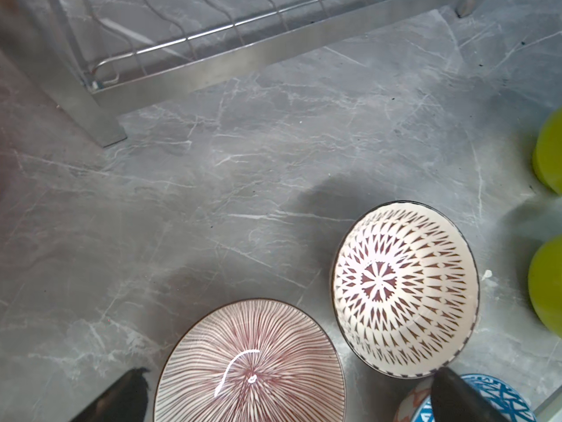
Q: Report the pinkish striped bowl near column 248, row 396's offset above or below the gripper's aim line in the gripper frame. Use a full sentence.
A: The up/down move of the end effector in its own frame that lines it up with the pinkish striped bowl near column 248, row 396 is 11.8 centimeters down.
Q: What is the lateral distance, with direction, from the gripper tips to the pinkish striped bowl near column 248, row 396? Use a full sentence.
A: The arm's lateral step to align the jaws with the pinkish striped bowl near column 248, row 396 is 3.1 centimeters to the left.
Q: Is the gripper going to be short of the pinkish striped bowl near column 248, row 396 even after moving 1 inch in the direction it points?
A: yep
